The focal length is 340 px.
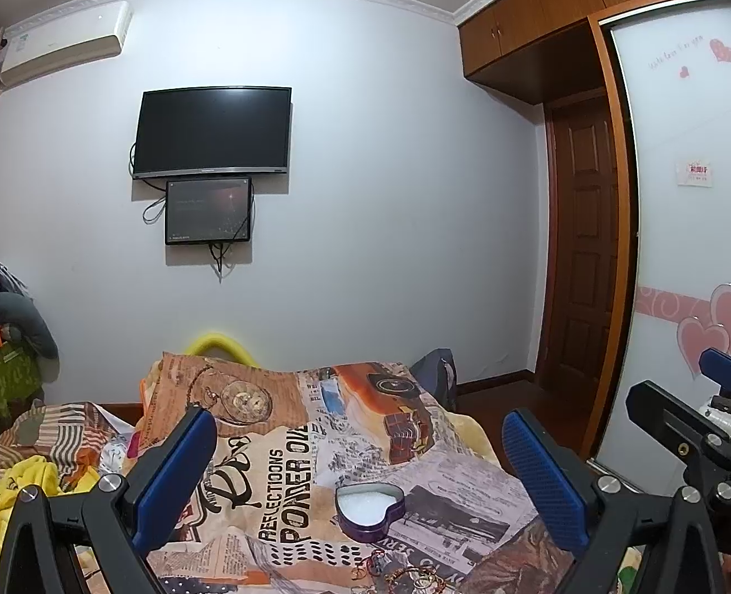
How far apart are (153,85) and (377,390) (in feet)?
5.599

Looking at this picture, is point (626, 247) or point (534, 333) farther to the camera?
point (534, 333)

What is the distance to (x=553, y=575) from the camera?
0.253 meters

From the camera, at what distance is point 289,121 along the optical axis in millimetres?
1417

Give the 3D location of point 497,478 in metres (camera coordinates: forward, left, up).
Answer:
(0.481, -0.222, -0.300)

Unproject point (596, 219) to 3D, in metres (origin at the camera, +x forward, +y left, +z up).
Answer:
(1.688, -1.393, 0.482)

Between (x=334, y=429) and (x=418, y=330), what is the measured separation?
1.266 metres

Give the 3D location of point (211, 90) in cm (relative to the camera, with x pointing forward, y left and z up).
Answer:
(125.5, 70.2, 96.4)

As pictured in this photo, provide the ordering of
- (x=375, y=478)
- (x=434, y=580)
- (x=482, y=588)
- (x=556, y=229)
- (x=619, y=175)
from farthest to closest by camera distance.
(x=556, y=229) > (x=619, y=175) > (x=375, y=478) > (x=434, y=580) > (x=482, y=588)

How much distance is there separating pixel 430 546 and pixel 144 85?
6.484 ft

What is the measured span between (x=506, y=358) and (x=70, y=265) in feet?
8.769

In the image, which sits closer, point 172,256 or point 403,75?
point 172,256

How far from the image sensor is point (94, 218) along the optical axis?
3.929 feet

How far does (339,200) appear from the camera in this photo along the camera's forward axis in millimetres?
1629

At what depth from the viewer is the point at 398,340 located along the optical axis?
6.112ft

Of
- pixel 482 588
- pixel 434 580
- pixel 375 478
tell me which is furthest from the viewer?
pixel 375 478

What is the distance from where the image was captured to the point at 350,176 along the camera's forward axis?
1631mm

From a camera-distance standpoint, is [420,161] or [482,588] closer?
[482,588]

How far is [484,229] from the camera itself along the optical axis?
1971mm

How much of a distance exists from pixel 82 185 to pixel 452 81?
2.118 meters

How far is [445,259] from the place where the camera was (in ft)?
6.219

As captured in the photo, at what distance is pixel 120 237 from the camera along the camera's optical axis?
126.8cm

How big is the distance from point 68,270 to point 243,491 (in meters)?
1.505
